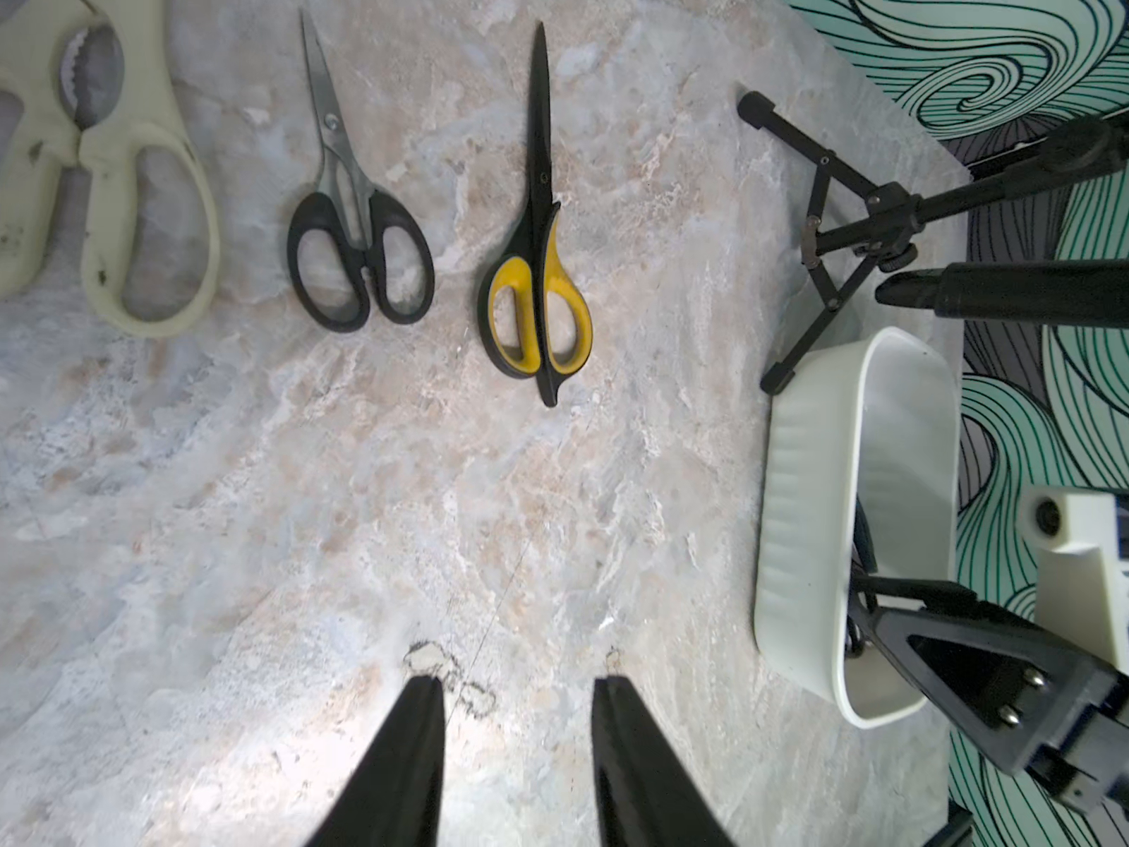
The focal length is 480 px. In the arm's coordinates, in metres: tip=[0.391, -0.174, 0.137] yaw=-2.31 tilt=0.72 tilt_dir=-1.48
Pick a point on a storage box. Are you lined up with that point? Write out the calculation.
Storage box: pixel (796, 513)
Going straight down, the gripper lands at: (366, 567)
Error right in the picture ≈ 0.275 m
Error up in the picture ≈ 0.007 m
Picture right, in the arm's axes = (cos(yaw), sin(yaw)) = (cos(-2.31), sin(-2.31)) = (-0.674, -0.739)
Picture up, in the arm's axes = (-sin(yaw), cos(yaw)) = (0.739, -0.674)
Move = error right × picture right + error up × picture up = 0.275 × (-0.674, -0.739) + 0.007 × (0.739, -0.674) = (-0.180, -0.208) m
New position = tip + move = (0.391, -0.174) + (-0.180, -0.208) = (0.211, -0.382) m
Length of the move = √((-0.180)² + (-0.208)²) = 0.275 m
Lined up (within 0.02 m)? 0.275 ≥ 0.02, so no
